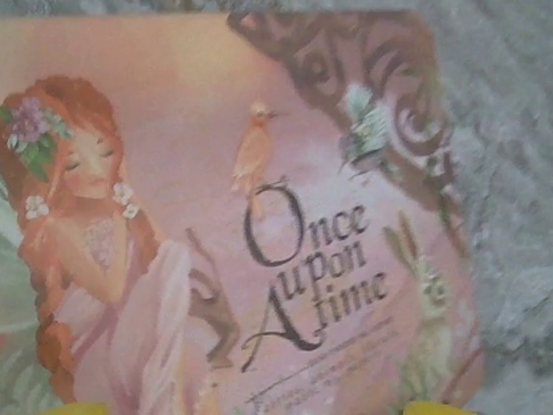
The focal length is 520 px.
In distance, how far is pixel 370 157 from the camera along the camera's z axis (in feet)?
0.674

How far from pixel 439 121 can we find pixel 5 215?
0.601 ft

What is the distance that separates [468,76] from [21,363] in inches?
15.29

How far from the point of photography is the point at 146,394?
141 millimetres

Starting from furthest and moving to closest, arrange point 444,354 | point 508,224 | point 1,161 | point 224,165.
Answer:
point 508,224
point 444,354
point 224,165
point 1,161

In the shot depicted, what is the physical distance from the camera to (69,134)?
132 mm

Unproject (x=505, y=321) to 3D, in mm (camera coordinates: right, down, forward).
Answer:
(191, 95, 438)

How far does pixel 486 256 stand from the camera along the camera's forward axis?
422 mm

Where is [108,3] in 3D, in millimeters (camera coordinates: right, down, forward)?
(-74, -90, 229)

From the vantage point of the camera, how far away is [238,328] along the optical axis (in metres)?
0.162

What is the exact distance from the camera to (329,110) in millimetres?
192

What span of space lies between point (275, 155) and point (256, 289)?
45 mm

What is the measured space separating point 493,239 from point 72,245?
1.244ft

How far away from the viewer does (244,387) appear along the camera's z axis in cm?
16.3

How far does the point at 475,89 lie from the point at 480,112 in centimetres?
1.8

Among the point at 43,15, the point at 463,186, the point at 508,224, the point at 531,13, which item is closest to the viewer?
the point at 43,15

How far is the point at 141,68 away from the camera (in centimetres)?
14.6

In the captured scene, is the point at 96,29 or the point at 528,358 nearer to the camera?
the point at 96,29

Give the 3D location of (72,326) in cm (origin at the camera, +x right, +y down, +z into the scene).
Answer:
(-5.2, 3.0, 12.8)

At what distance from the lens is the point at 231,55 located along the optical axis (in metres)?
0.166

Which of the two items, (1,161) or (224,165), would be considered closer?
(1,161)

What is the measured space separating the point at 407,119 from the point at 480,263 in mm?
236

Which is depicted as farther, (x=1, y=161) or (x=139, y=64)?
(x=139, y=64)
